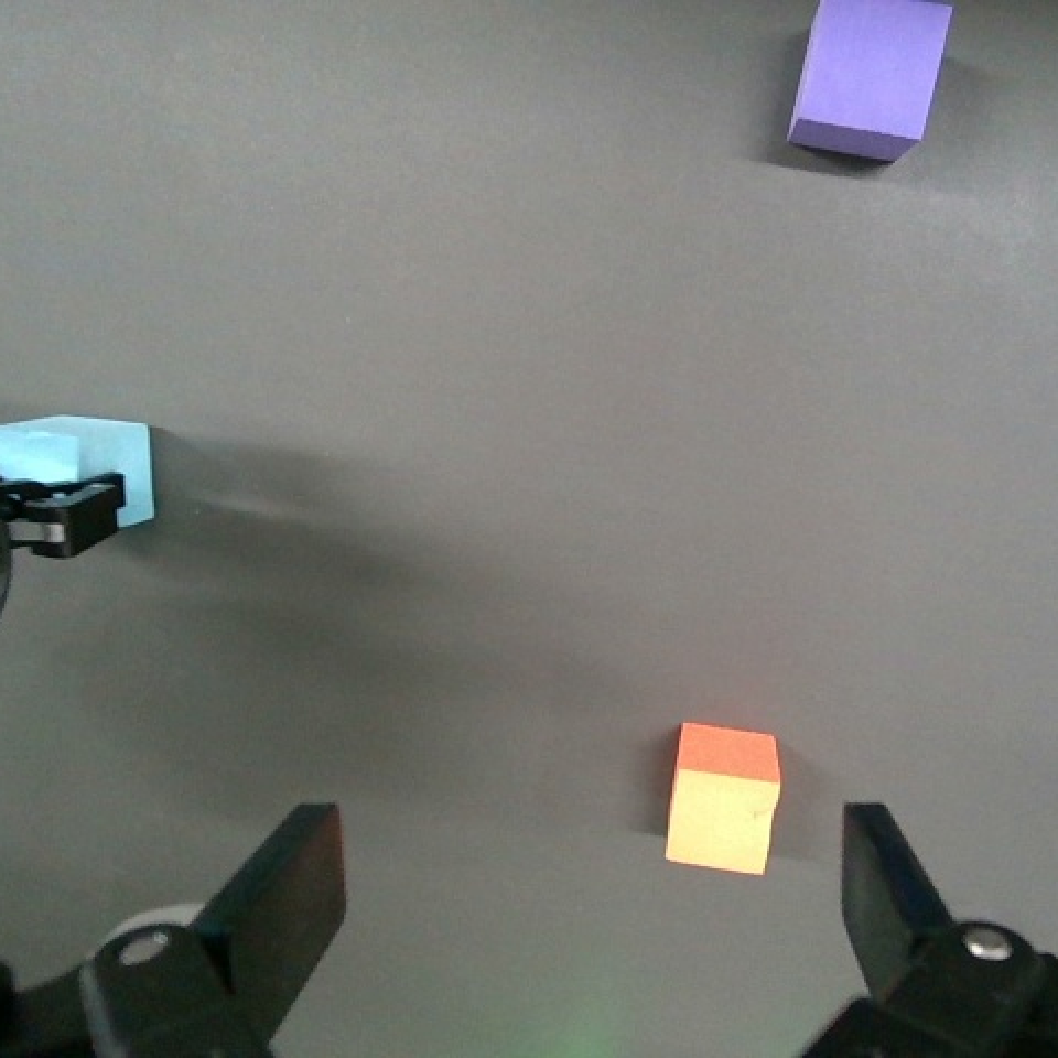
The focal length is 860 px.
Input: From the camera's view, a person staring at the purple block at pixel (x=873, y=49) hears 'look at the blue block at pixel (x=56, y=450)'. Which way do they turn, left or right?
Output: left
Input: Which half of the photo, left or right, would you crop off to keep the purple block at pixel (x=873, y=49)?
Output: left
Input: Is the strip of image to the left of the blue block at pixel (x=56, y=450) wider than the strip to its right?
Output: no
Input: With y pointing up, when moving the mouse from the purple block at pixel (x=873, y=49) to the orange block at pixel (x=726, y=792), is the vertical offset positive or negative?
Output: negative
